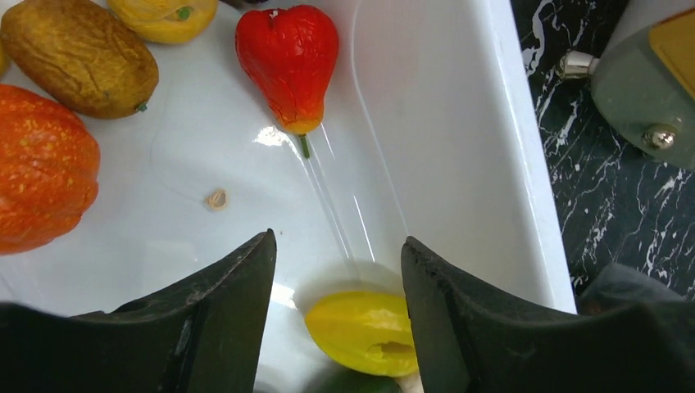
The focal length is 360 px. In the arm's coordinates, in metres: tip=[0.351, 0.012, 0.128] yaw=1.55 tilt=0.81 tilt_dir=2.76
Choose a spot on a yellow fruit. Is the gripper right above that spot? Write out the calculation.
Yellow fruit: at (167, 20)
Where the gripper would land: (285, 207)
Offset right in the picture ≈ -0.068 m
Offset up in the picture ≈ 0.109 m
Picture right, in the arm's axes = (cos(yaw), sin(yaw)) = (cos(1.55), sin(1.55)) = (0.021, 1.000)
Picture up, in the arm's axes = (-sin(yaw), cos(yaw)) = (-1.000, 0.021)
Move = offset right × picture right + offset up × picture up = -0.068 × (0.021, 1.000) + 0.109 × (-1.000, 0.021) = (-0.110, -0.066) m
New position = tip + move = (0.351, 0.012) + (-0.110, -0.066) = (0.241, -0.054) m
Distance to move = √((-0.110)² + (-0.066)²) = 0.128 m
Lined up (within 0.02 m)? 0.128 ≥ 0.02, so no
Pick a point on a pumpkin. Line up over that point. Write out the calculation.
Pumpkin: at (49, 147)
Where the gripper would land: (285, 207)
Offset right in the picture ≈ -0.117 m
Offset up in the picture ≈ 0.041 m
Picture right, in the arm's axes = (cos(yaw), sin(yaw)) = (cos(1.55), sin(1.55)) = (0.021, 1.000)
Picture up, in the arm's axes = (-sin(yaw), cos(yaw)) = (-1.000, 0.021)
Move = offset right × picture right + offset up × picture up = -0.117 × (0.021, 1.000) + 0.041 × (-1.000, 0.021) = (-0.043, -0.116) m
New position = tip + move = (0.351, 0.012) + (-0.043, -0.116) = (0.308, -0.104) m
Distance to move = √((-0.043)² + (-0.116)²) = 0.124 m
Lined up to begin with (within 0.02 m)? 0.124 ≥ 0.02, so no
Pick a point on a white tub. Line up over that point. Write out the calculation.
White tub: at (425, 169)
Where the gripper would land: (285, 207)
Offset right in the picture ≈ 0.060 m
Offset up in the picture ≈ 0.029 m
Picture right, in the arm's axes = (cos(yaw), sin(yaw)) = (cos(1.55), sin(1.55)) = (0.021, 1.000)
Picture up, in the arm's axes = (-sin(yaw), cos(yaw)) = (-1.000, 0.021)
Move = offset right × picture right + offset up × picture up = 0.060 × (0.021, 1.000) + 0.029 × (-1.000, 0.021) = (-0.028, 0.061) m
New position = tip + move = (0.351, 0.012) + (-0.028, 0.061) = (0.323, 0.073) m
Distance to move = √((-0.028)² + 0.061²) = 0.067 m
Lined up to begin with (within 0.02 m)? 0.067 ≥ 0.02, so no
